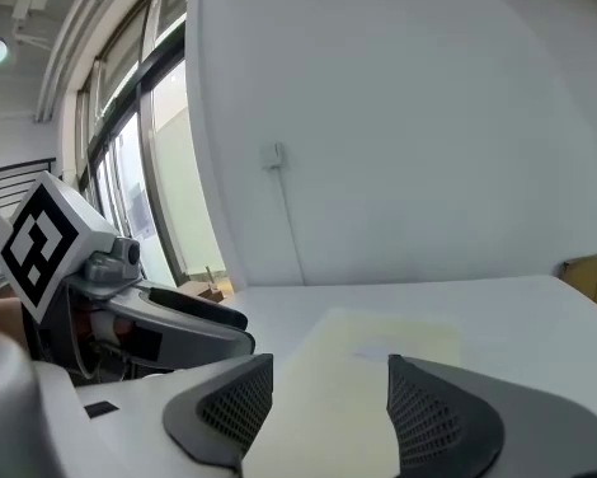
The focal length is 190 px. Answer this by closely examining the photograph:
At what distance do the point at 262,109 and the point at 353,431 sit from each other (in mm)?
917

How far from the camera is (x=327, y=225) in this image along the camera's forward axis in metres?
0.67

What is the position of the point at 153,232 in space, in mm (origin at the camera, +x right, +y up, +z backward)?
(-1300, 87, -1549)

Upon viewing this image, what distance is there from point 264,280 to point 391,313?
57.2 cm

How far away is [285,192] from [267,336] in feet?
1.62

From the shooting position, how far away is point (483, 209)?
0.45 m

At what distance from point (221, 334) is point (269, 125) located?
0.74m

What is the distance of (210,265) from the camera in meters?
1.38

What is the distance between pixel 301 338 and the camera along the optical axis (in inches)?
16.28

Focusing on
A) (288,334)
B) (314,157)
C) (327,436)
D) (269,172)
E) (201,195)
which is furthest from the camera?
(201,195)

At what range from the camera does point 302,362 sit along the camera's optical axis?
0.29 meters

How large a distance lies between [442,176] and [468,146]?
132 millimetres

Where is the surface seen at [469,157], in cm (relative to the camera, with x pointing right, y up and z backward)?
(51.8, 27.5, -44.2)

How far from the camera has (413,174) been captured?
0.53 meters

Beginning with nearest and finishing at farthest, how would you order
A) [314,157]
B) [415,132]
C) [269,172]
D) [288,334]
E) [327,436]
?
[327,436] < [288,334] < [415,132] < [314,157] < [269,172]

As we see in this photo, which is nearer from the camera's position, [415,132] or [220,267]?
[415,132]

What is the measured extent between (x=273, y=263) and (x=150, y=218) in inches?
56.91

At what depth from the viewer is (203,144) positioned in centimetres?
78.3

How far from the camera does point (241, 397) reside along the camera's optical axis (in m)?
0.06

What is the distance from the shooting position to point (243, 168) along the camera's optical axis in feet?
2.48

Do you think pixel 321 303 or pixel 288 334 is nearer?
pixel 288 334

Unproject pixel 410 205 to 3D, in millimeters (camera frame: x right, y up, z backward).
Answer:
(355, 115, -549)
